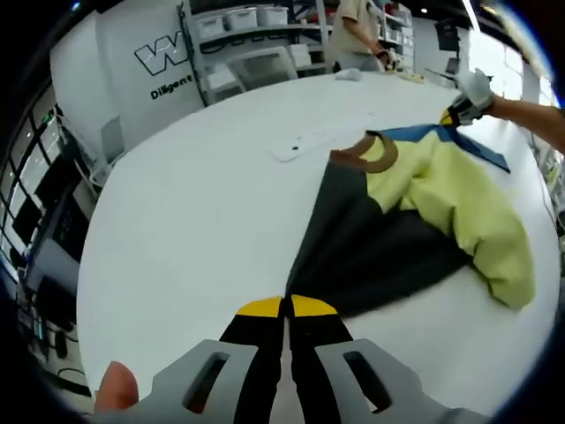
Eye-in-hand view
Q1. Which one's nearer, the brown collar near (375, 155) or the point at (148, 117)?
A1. the brown collar near (375, 155)

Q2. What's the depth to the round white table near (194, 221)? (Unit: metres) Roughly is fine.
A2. 0.21 m

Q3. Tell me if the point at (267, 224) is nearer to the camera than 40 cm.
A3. yes

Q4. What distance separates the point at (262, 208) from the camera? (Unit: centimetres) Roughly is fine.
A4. 20 cm

